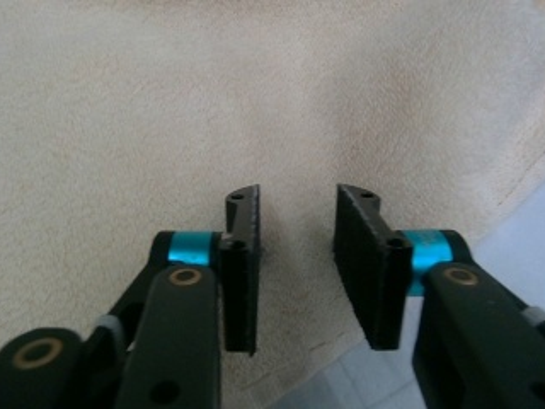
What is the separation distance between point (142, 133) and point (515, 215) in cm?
13.3

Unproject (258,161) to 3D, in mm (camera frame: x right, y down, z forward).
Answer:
(-6, -16, 138)

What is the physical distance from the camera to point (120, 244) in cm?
11.3

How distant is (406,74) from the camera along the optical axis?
15.1 centimetres

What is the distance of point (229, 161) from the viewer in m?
0.137

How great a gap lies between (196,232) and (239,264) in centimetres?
1.6

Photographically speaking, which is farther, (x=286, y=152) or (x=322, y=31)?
(x=322, y=31)

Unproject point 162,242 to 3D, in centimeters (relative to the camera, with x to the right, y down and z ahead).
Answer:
(-2.5, 0.9, 8.2)

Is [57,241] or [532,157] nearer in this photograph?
[57,241]

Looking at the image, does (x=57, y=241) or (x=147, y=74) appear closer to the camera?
(x=57, y=241)

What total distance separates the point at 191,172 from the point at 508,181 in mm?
111

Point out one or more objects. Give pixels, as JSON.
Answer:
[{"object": "towel", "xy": [157, 111]}]

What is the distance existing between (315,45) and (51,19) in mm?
123

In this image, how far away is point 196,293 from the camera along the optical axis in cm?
6.5

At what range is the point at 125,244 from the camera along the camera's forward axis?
4.46 inches

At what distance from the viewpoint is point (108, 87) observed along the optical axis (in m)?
0.154

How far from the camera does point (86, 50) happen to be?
16.2cm

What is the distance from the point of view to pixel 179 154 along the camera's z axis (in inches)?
5.41
